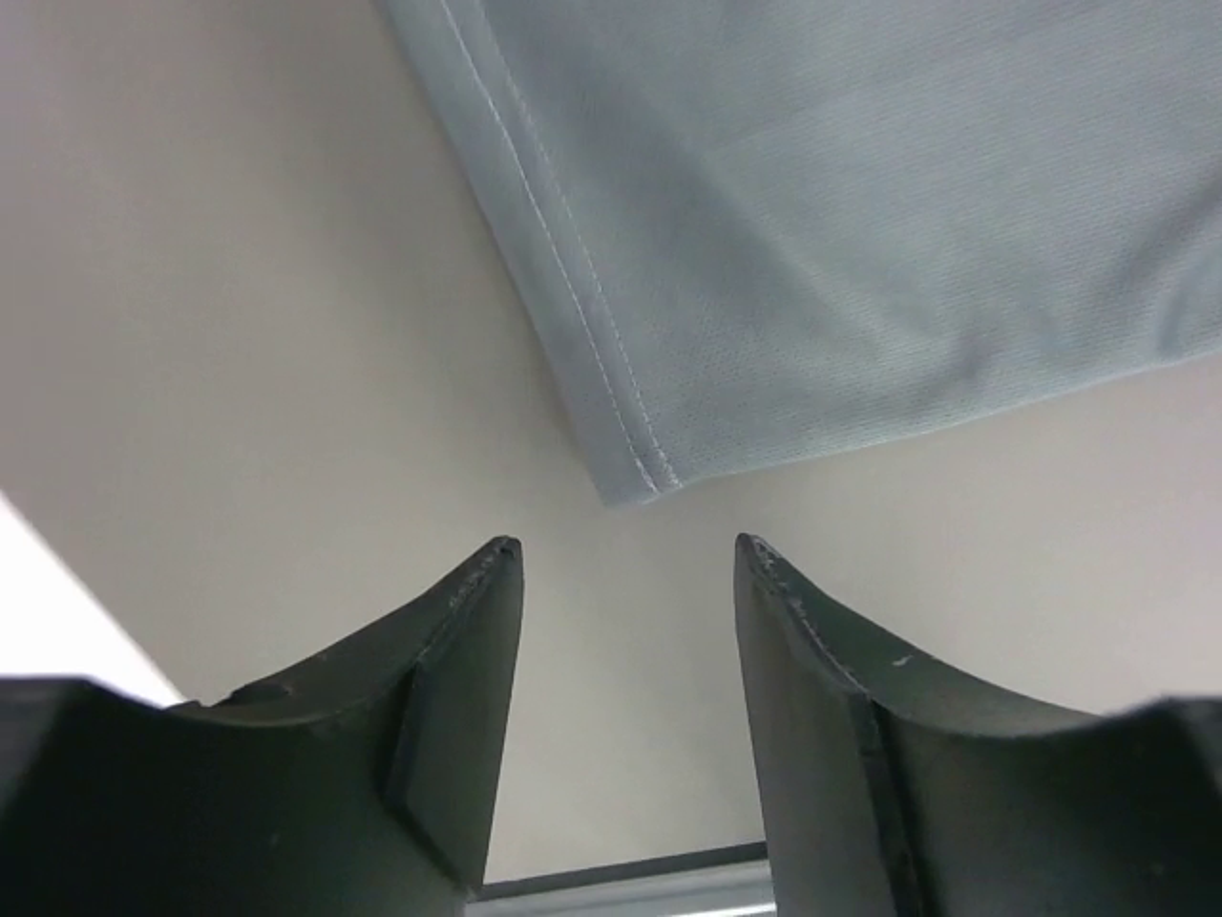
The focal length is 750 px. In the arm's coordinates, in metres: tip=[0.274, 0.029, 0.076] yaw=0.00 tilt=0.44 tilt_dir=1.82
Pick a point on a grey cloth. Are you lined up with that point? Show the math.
Grey cloth: at (799, 228)
Going straight down, the gripper lands at: (653, 435)
Offset right in the picture ≈ 0.034 m
Offset up in the picture ≈ 0.055 m
Picture right, in the arm's axes = (cos(yaw), sin(yaw)) = (cos(0.00), sin(0.00)) = (1.000, 0.000)
Picture up, in the arm's axes = (-sin(yaw), cos(yaw)) = (0.000, 1.000)
Move = offset right * picture right + offset up * picture up = 0.034 * (1.000, 0.000) + 0.055 * (0.000, 1.000) = (0.034, 0.055) m
Goal = tip + move = (0.274, 0.029) + (0.034, 0.055) = (0.308, 0.084) m
Length of the move = sqrt(0.034^2 + 0.055^2) = 0.065 m
Lined up (within 0.02 m)? 0.065 >= 0.02, so no
